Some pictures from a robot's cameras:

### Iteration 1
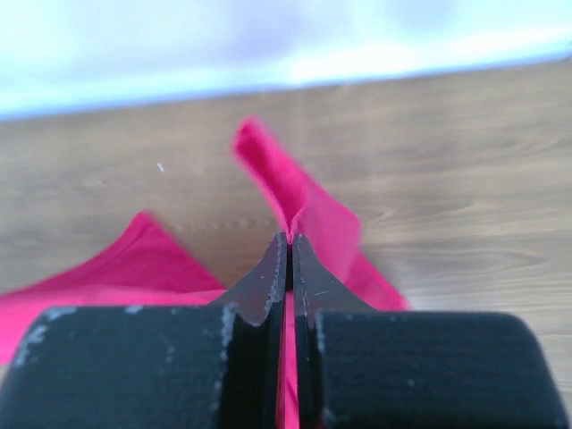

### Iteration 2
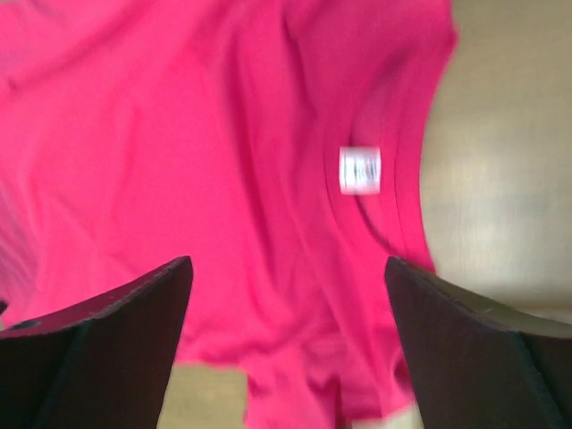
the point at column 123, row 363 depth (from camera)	3 in.
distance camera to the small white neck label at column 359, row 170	11 in.
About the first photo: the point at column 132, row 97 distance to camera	20 in.
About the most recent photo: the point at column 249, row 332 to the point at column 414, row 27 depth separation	4 in.
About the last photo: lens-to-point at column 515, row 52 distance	9 in.
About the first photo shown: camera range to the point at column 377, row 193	17 in.
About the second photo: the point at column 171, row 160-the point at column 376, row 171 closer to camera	The point at column 376, row 171.
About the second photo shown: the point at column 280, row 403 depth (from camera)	14 in.
